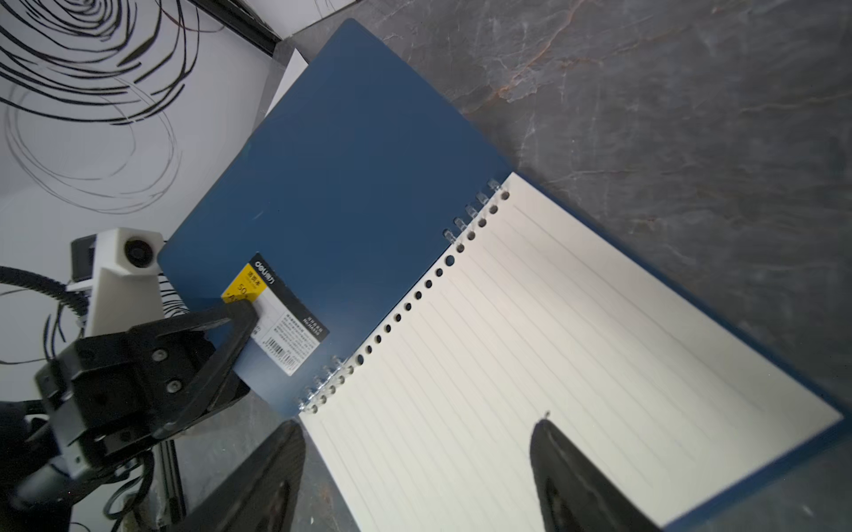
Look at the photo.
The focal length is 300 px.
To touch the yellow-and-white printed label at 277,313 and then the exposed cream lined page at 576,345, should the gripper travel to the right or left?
Right

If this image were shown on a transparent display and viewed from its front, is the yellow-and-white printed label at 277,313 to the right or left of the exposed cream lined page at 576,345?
Left

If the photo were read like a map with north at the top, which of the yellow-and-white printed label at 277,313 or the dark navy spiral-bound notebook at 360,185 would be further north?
The dark navy spiral-bound notebook

